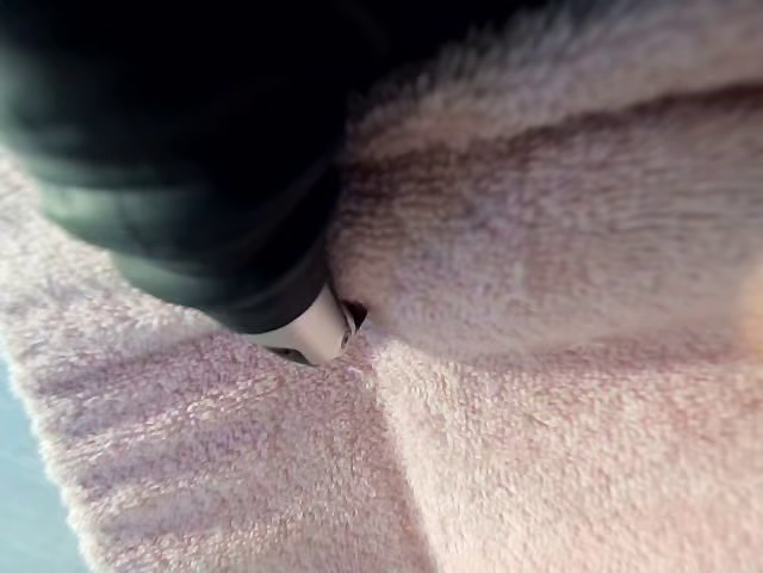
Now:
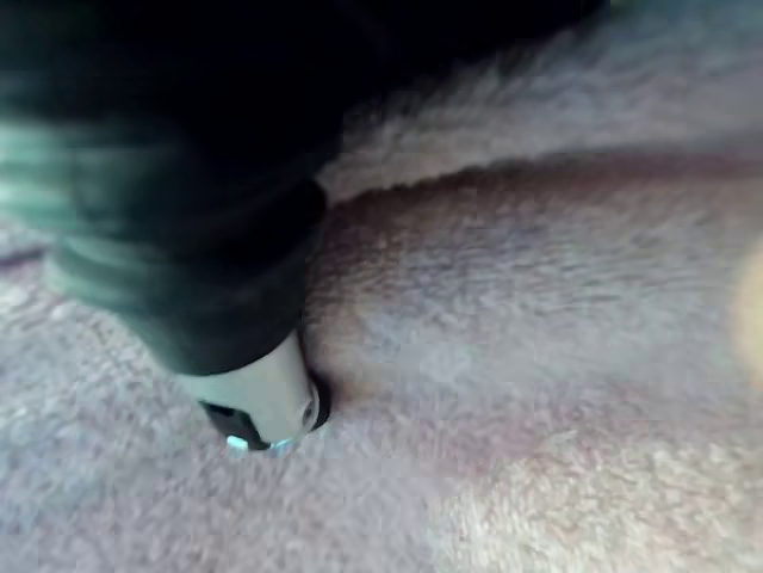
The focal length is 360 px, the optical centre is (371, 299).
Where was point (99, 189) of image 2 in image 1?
on the gripper
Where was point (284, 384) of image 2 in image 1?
moved
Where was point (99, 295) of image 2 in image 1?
moved
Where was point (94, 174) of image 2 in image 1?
on the gripper
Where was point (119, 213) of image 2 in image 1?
on the gripper
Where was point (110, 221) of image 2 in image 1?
on the gripper
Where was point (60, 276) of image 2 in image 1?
moved
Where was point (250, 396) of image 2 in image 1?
moved
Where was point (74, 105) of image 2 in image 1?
on the gripper
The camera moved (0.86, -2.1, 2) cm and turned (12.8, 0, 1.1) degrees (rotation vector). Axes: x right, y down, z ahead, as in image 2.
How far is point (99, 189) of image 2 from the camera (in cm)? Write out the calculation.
In image 1: it moves with the camera, so can't triangulate
Depth by eye ≈ 5.4 cm
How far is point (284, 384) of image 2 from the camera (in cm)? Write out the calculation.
In image 1: it moved, so can't triangulate
Depth by eye ≈ 8.6 cm
